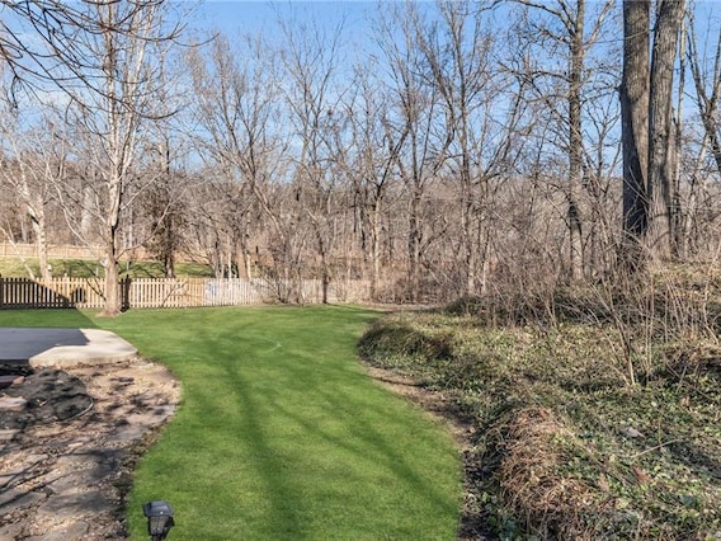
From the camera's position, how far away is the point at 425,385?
741 centimetres

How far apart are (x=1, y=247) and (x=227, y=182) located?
1652 cm

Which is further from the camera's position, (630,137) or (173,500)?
(630,137)

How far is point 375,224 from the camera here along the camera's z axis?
22824 millimetres

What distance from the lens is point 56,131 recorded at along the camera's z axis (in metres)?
16.5

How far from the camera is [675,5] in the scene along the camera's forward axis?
8737mm

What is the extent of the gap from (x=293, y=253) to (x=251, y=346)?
35.8 ft

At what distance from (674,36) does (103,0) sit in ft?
28.2

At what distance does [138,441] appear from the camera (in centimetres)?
491

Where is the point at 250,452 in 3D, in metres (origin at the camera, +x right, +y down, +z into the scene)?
(-0.95, 1.58, 4.67)

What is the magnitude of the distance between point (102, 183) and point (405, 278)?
11567mm

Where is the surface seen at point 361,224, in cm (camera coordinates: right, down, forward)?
(3, -214, 2489)

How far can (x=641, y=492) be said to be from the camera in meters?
3.21

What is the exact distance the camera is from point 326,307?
18.8 metres

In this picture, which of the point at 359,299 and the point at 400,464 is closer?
the point at 400,464

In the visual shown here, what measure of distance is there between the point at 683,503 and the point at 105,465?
13.3ft

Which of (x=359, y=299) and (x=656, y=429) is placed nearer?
(x=656, y=429)

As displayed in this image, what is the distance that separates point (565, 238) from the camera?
7.34m

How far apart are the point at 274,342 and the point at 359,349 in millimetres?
1821

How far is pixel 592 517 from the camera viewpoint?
3.05 metres

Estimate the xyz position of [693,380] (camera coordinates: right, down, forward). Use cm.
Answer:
(295, 97, 482)

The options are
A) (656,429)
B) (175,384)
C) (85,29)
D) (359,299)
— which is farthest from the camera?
(359,299)

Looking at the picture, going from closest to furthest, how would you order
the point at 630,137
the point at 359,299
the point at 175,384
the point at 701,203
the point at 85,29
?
the point at 85,29 < the point at 701,203 < the point at 175,384 < the point at 630,137 < the point at 359,299
